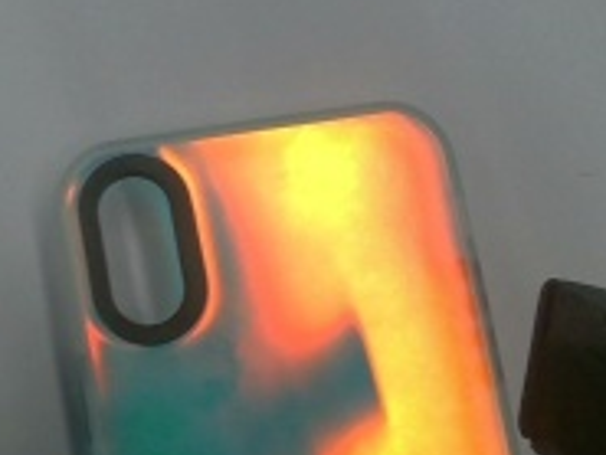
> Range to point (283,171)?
13.4 cm
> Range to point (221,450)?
12.3 cm
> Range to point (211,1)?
14.2 cm
